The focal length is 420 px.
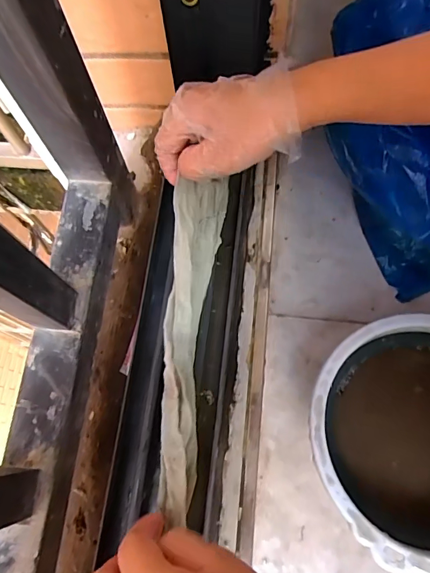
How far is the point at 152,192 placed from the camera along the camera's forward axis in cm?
43.6

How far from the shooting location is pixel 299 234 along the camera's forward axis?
57.3 cm

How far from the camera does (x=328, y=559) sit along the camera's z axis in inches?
17.48

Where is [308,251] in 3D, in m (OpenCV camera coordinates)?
(0.128, -0.047, 0.567)

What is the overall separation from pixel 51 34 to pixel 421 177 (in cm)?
30.4

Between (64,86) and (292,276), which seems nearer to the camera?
(64,86)

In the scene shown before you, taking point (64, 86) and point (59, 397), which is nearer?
point (64, 86)

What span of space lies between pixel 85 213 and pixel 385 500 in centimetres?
40.1

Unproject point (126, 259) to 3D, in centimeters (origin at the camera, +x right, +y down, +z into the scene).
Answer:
(-8.8, -2.7, 41.4)

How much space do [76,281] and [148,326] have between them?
7.2cm

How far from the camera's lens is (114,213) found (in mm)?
369

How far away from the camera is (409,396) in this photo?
454 millimetres

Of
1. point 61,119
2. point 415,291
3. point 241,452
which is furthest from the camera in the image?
point 415,291

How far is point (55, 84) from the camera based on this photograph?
0.845ft

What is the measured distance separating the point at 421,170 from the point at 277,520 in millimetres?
387

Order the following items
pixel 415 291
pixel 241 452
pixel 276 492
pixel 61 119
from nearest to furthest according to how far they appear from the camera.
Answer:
1. pixel 61 119
2. pixel 241 452
3. pixel 276 492
4. pixel 415 291

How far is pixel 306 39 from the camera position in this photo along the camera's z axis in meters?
0.684

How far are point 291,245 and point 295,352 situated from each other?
14.8cm

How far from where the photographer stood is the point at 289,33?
0.373m

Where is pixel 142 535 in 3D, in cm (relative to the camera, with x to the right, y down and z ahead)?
(-3.8, 13.1, 22.0)

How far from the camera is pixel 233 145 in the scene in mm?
270

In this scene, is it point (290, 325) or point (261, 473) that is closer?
point (261, 473)

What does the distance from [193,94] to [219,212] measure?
0.313ft
